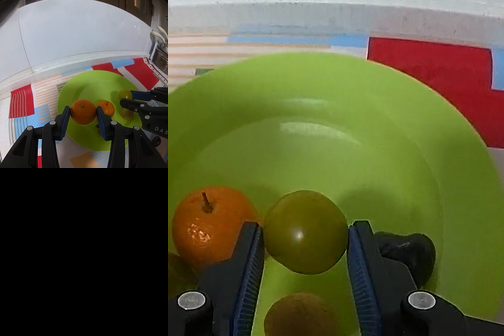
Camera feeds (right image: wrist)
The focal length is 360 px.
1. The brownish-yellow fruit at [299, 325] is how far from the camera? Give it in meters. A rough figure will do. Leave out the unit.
0.12
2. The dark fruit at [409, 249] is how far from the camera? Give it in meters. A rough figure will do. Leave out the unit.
0.13
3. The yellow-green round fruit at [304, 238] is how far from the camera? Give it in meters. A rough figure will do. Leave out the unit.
0.11
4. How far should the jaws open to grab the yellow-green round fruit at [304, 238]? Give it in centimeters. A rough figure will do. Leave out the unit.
3
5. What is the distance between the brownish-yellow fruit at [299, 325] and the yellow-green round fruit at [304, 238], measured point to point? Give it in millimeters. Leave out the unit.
39
